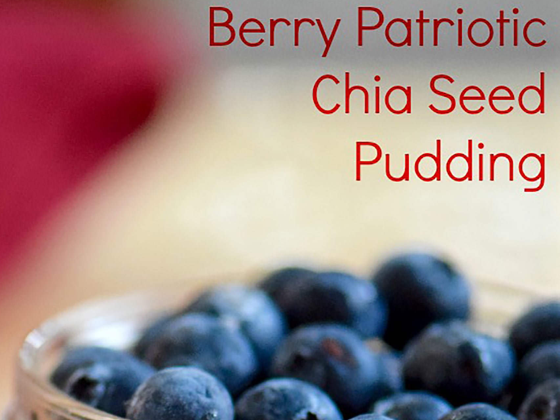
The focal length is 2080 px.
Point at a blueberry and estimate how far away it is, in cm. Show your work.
Position in the image: (333, 303)
Opposite edges: (280, 293), (386, 311)
Apparent size = √((386 − 280)² + (311 − 293)²) = 108 px
True size ≈ 1.4 cm
Depth = focal length × true size ÷ apparent size = 2080 × 1.4 ÷ 108 = 27.0 cm
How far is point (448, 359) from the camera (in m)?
0.243
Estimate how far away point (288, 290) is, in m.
0.266
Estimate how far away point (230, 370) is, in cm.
24.6
